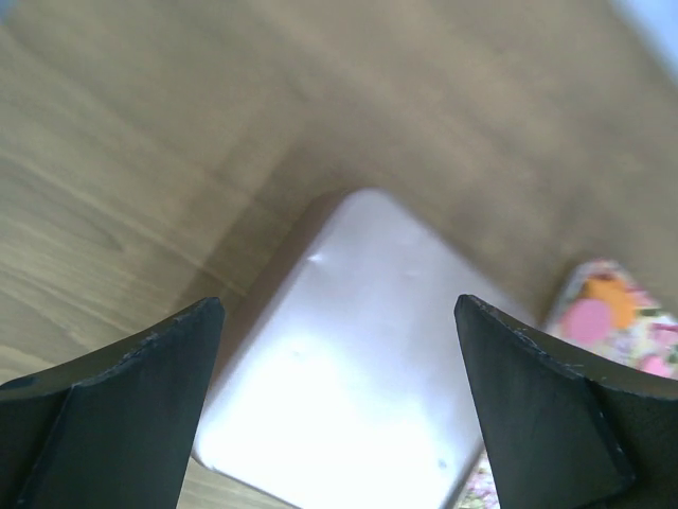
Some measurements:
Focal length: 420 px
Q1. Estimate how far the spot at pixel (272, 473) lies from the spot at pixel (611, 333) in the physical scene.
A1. 36.2 centimeters

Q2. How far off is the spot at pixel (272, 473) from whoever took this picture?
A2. 23.0 centimeters

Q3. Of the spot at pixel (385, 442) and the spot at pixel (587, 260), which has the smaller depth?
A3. The spot at pixel (385, 442)

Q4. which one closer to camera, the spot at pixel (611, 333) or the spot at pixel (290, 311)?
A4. The spot at pixel (290, 311)

